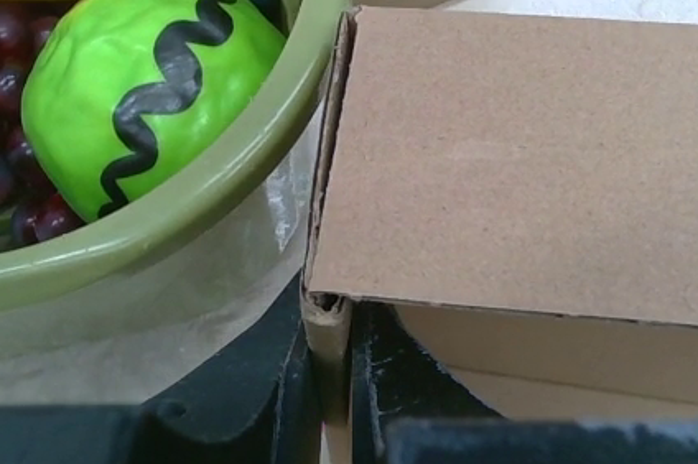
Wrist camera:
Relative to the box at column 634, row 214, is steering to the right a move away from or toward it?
toward
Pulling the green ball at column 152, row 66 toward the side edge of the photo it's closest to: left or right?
left
